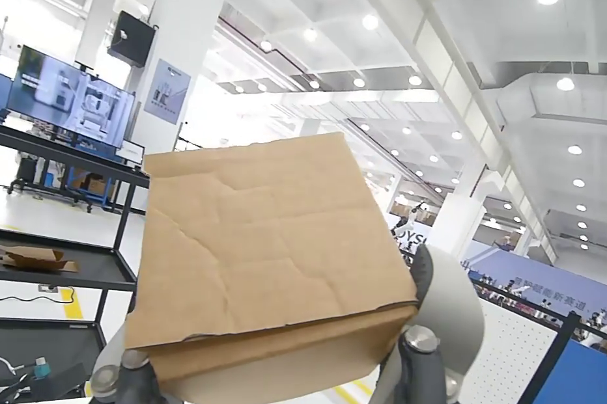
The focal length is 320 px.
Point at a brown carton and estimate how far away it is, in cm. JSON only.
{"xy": [277, 287], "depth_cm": 9.2}
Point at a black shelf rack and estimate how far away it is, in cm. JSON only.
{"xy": [74, 352], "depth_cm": 108.7}
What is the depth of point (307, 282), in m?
0.09
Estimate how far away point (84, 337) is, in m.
1.18
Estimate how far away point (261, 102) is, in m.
5.62
